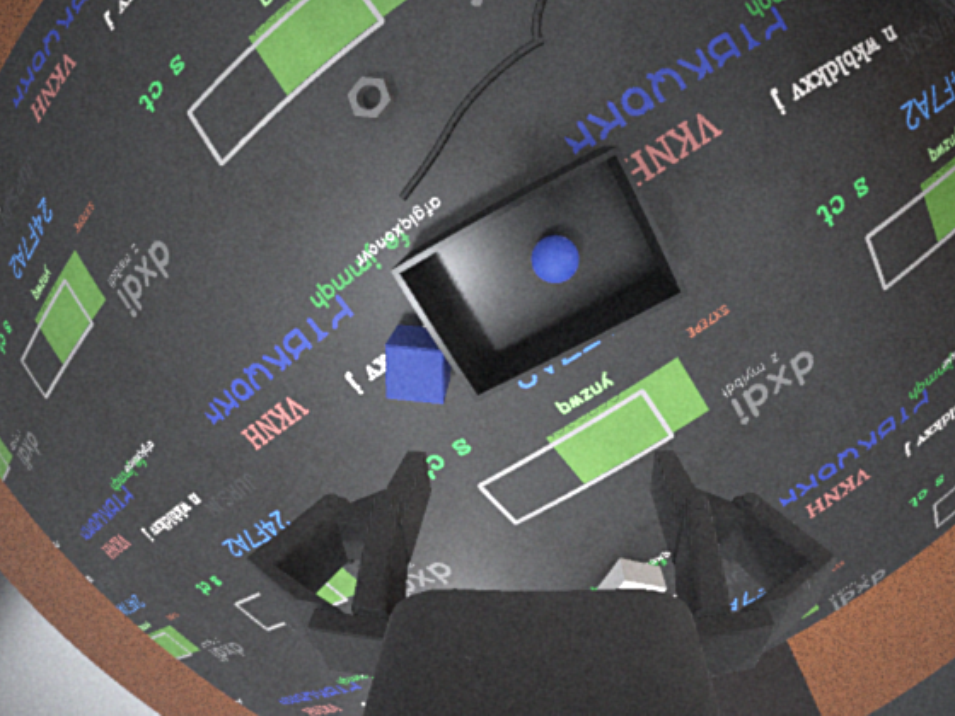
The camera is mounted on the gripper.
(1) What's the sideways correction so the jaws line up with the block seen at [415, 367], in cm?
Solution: 8.1 centimetres to the left
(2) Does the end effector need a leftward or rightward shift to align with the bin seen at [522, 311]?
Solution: left
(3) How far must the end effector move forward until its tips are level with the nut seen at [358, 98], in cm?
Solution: 19.7 centimetres
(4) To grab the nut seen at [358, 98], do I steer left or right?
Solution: left
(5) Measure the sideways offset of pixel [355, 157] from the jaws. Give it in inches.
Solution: 4.9 inches to the left
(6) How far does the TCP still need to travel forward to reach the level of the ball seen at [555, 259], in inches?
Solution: 7.0 inches
